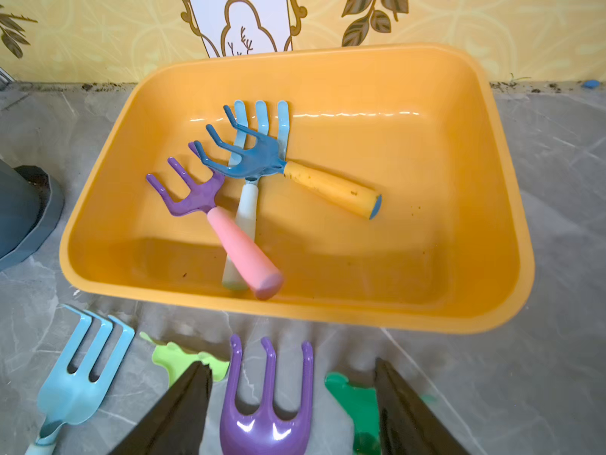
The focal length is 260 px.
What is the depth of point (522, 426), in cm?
18.2
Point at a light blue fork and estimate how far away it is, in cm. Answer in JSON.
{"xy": [260, 118], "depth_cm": 31.0}
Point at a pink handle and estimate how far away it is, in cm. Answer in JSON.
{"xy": [244, 252], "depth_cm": 20.2}
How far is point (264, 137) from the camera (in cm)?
30.4
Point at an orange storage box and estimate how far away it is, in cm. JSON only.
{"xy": [425, 197], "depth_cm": 25.7}
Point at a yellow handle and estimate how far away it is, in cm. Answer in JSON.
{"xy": [332, 189], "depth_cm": 25.6}
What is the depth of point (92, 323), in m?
0.261
